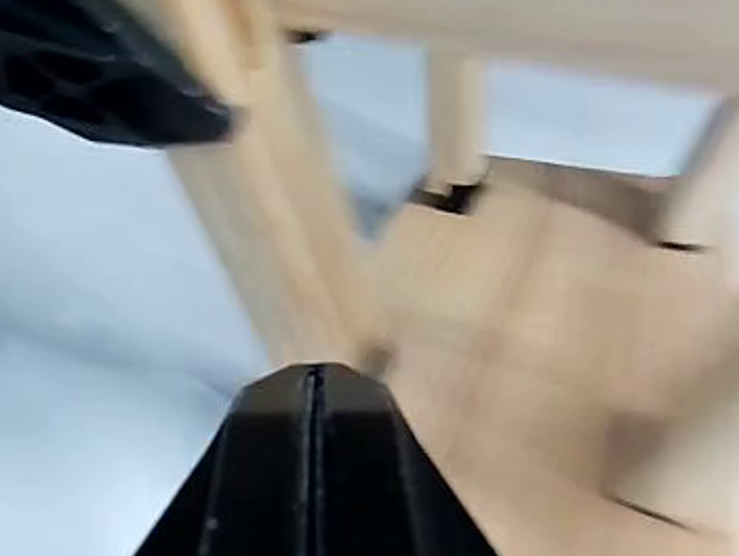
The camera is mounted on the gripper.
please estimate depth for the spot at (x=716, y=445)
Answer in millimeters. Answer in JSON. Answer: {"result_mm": 138}
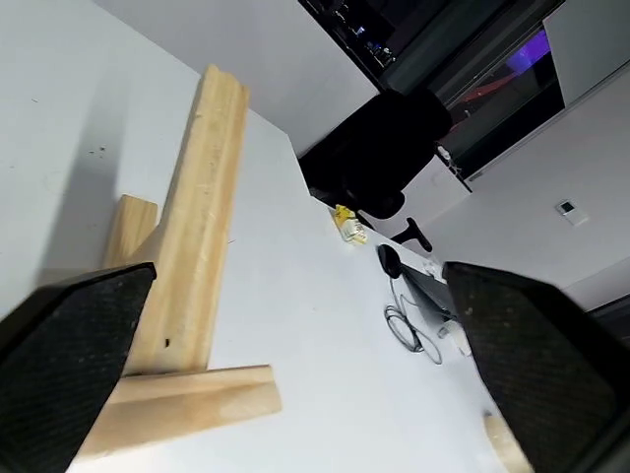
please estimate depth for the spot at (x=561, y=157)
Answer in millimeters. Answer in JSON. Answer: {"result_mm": 1856}
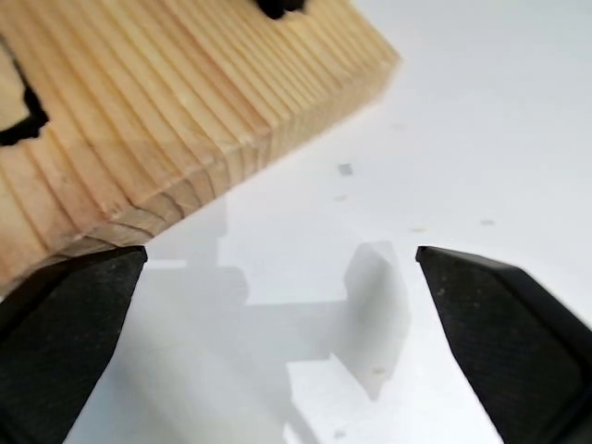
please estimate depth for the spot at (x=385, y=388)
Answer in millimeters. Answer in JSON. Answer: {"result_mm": 106}
